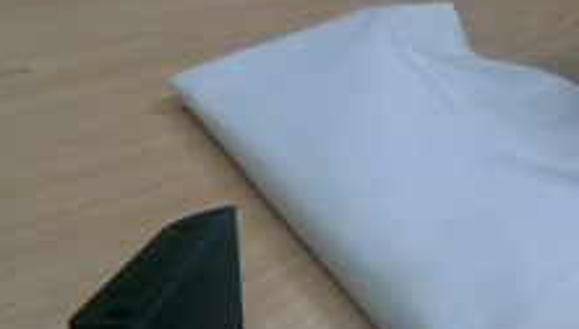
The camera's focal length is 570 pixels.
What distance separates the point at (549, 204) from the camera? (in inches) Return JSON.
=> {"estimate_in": 8}
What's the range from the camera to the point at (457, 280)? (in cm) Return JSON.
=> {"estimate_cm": 17}
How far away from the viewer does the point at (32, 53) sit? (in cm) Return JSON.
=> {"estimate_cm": 30}
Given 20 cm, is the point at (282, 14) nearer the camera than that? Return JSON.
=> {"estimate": false}
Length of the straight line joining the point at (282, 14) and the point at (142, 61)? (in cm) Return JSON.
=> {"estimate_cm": 10}
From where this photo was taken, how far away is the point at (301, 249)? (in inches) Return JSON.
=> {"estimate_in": 8}
